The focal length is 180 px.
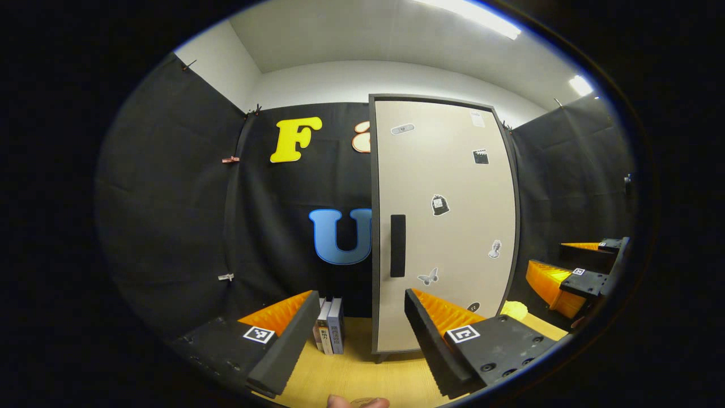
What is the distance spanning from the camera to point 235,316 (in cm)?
66.2

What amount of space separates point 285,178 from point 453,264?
2.809 ft

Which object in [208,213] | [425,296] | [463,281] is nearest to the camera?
[425,296]

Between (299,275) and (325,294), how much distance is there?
177 millimetres

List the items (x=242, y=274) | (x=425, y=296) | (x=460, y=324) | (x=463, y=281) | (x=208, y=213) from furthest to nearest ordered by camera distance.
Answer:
(x=242, y=274) → (x=208, y=213) → (x=463, y=281) → (x=425, y=296) → (x=460, y=324)

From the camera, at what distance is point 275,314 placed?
0.301 feet

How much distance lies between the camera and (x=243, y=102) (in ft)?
2.968

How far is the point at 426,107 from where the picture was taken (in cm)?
38.5

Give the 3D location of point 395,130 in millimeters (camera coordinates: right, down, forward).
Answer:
(82, -205, 390)

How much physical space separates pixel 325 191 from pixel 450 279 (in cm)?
70.2

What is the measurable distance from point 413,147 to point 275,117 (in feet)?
3.165

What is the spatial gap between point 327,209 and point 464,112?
0.730m

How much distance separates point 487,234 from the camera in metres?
0.344

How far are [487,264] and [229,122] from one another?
133.0 centimetres

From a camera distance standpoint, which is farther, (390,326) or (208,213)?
(208,213)

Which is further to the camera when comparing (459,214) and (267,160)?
(267,160)

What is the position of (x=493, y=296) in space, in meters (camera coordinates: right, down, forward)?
(0.353, 0.272, 0.332)

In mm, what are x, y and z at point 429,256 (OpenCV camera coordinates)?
(148, 124, 360)

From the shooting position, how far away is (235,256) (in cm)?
79.1

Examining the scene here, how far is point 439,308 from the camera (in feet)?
0.328

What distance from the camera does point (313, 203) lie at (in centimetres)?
86.7

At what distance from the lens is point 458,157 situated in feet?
1.190

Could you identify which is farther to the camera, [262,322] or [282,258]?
[282,258]
